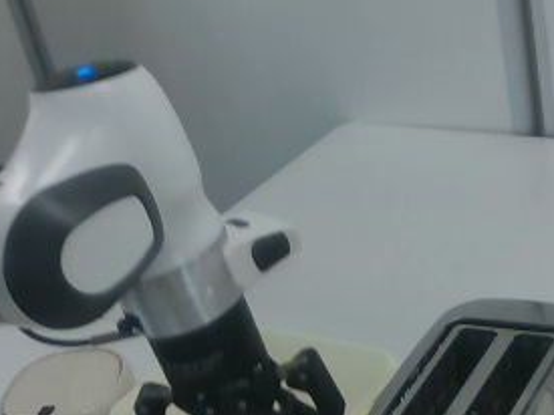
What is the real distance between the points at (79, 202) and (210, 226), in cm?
11.7
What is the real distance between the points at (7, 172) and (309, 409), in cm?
29.4
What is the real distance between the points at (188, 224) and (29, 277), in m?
0.128
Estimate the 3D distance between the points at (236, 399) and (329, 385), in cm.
6.8
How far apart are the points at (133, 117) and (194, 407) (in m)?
0.237
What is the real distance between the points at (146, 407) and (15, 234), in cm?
23.2
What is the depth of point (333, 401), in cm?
89.7
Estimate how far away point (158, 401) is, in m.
0.902
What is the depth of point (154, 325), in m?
0.815
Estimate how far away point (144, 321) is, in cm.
81.7
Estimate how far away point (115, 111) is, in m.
0.736
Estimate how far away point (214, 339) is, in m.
0.828
